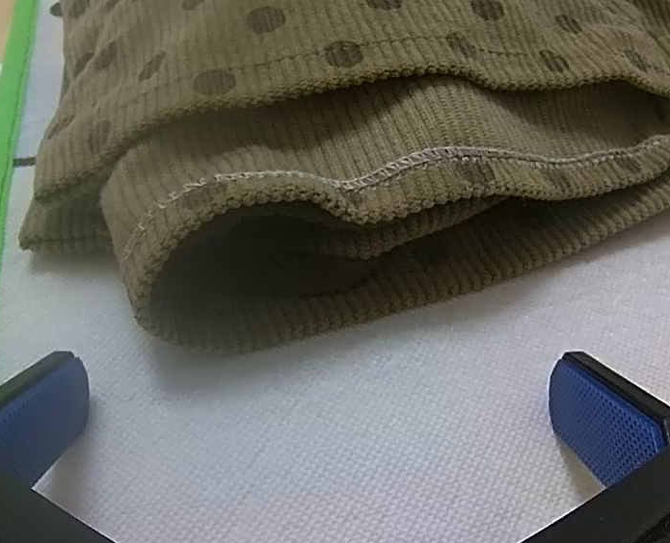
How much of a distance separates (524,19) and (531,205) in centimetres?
5.4

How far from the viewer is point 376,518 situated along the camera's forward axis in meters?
0.14

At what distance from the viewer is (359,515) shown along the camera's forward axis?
0.452ft

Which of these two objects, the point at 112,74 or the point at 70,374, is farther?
the point at 112,74

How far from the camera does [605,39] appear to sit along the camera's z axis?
0.655 ft

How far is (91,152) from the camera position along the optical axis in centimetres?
16.6

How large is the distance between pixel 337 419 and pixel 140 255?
5.4cm

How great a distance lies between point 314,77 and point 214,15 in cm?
3.5

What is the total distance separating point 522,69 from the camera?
184 millimetres

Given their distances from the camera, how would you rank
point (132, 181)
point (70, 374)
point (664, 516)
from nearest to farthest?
point (664, 516)
point (70, 374)
point (132, 181)

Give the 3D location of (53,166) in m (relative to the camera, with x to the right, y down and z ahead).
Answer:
(-0.072, -0.026, 0.173)

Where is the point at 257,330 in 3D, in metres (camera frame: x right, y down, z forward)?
(-0.018, 0.014, 0.169)

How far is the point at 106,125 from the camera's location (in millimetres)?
168

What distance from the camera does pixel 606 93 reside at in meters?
0.20

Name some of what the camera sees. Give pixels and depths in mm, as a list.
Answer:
- white quilted mat (315, 450): 149 mm

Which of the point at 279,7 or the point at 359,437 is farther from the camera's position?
the point at 279,7

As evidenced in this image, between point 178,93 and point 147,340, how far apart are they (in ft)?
0.19

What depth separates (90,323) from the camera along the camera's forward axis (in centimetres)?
17.1
